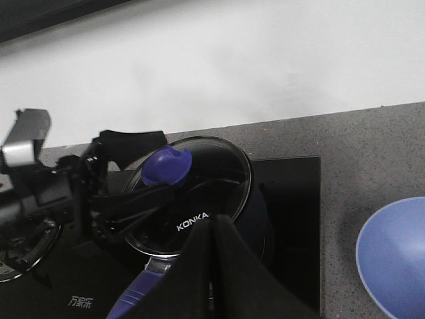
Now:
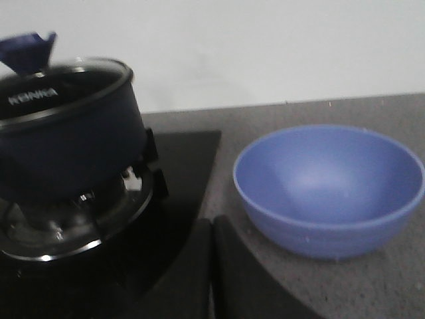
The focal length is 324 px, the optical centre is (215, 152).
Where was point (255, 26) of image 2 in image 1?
[348, 45]
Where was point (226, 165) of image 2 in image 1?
[332, 200]
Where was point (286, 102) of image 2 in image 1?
[382, 106]
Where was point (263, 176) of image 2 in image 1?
[377, 240]
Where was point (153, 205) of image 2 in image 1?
[276, 251]
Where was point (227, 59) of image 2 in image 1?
[318, 76]
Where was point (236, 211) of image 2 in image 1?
[351, 261]
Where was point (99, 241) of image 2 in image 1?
hidden
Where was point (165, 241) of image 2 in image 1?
[296, 294]
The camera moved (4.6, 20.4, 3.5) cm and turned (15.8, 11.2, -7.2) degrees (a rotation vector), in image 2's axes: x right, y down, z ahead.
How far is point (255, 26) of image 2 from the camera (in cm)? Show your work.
Match in image 1: (348, 45)
Lens distortion: small
Corrected for the turn = (348, 45) rotated by (-15.8, -11.2, 7.2) degrees = (280, 153)
Parallax in y = 153 - 26 = 127 px
Pixels from centre = 153 - 152 = 1 px
Depth = (focal length × move down - pixels from centre × move ahead) / parallax = (324 × 20.4 - 1 × 3.5) / 127 = (6609.6 - 3.5) / 127 = 6606.1 / 127 = 52.0 cm
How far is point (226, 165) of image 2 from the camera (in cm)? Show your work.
Match in image 1: (332, 200)
Lens distortion: small
Corrected for the turn = (332, 200) rotated by (-15.8, -11.2, 7.2) degrees = (258, 304)
Parallax in y = 304 - 165 = 139 px
Pixels from centre = 304 - 152 = 152 px
Depth = (focal length × move down - pixels from centre × move ahead) / parallax = (324 × 20.4 - 152 × 3.5) / 139 = (6609.6 - 532) / 139 = 6077.6 / 139 = 43.7 cm
